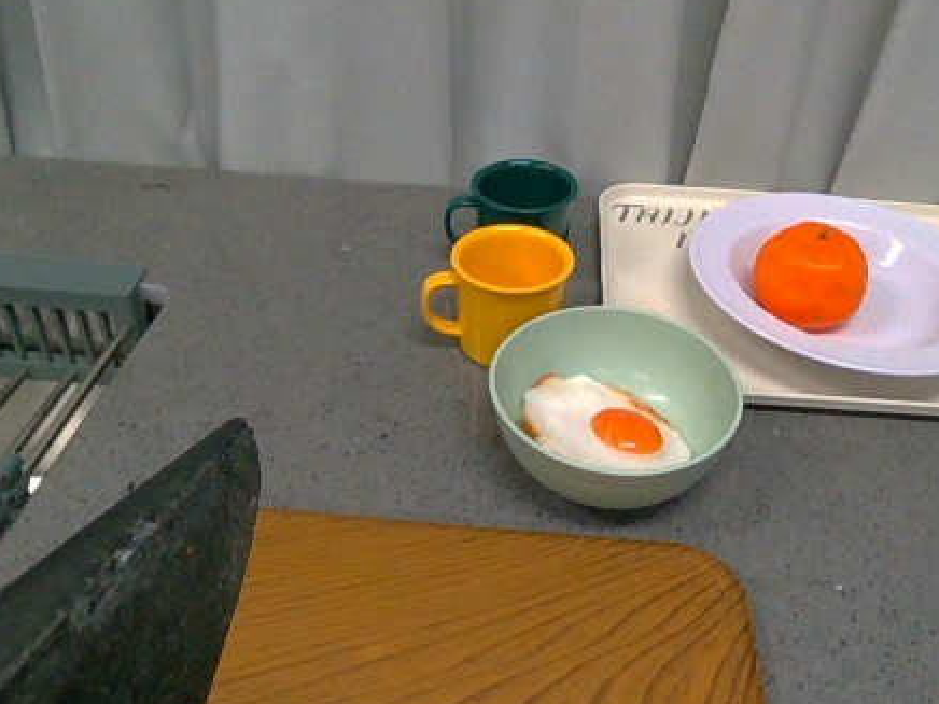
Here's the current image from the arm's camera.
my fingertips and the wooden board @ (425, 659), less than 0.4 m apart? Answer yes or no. Yes.
